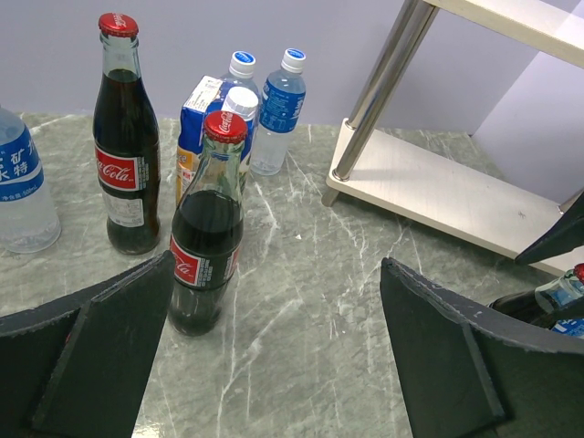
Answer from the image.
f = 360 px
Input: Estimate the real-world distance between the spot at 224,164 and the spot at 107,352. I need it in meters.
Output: 0.16 m.
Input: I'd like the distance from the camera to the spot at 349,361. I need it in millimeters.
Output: 452 mm.
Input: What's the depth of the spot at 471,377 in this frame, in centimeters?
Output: 7 cm.
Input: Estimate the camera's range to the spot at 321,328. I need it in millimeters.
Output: 471 mm.
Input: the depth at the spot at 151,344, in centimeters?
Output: 13 cm.
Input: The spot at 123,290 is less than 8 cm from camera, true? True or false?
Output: False.
